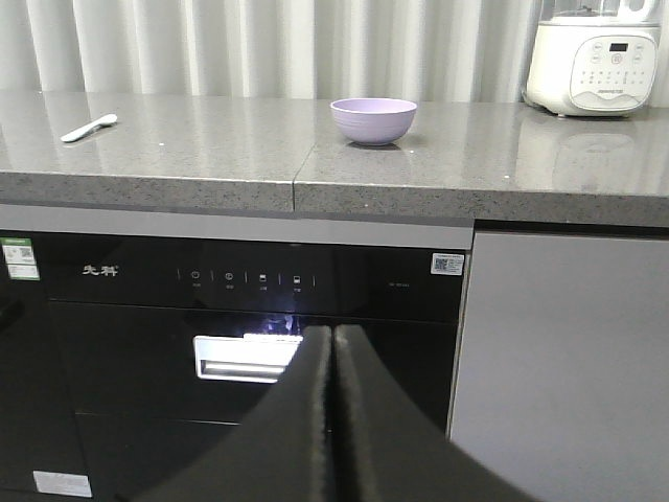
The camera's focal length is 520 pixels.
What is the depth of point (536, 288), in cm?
67.3
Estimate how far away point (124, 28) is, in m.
1.26
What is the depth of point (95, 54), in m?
1.26
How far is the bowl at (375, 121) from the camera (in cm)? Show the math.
Actual size ≈ 11.5 cm
Edge pixels: (335, 121), (411, 121)
Size in pixels = 411 − 335 = 76 px
Depth = focal length × actual size / size in pixels = 520 × 11.5 / 76 = 78.7 cm
